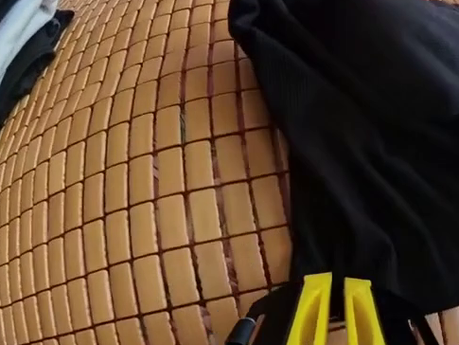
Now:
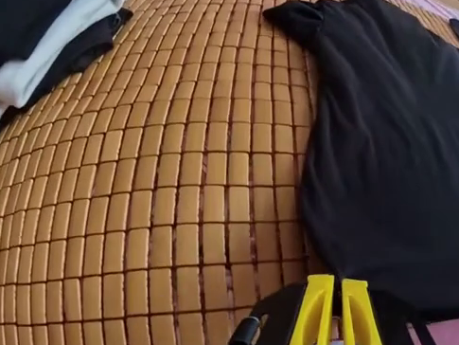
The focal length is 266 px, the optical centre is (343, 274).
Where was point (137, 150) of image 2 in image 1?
[82, 170]
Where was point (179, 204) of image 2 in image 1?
[132, 230]
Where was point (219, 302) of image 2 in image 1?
out of view
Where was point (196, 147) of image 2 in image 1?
[144, 147]
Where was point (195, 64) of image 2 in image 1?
[140, 43]
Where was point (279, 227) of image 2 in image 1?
[263, 238]
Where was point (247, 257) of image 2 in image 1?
[225, 287]
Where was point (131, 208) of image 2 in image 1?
[84, 246]
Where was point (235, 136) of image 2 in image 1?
[192, 121]
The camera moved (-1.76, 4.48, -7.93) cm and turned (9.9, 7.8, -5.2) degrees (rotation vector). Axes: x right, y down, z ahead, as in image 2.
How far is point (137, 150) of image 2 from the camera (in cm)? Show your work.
In image 1: (82, 170)
Lens distortion: too large to triangulate
Depth by eye: about 21.3 cm
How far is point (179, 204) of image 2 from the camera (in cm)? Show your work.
In image 1: (132, 230)
Lens distortion: too large to triangulate
Depth by eye: about 22.1 cm
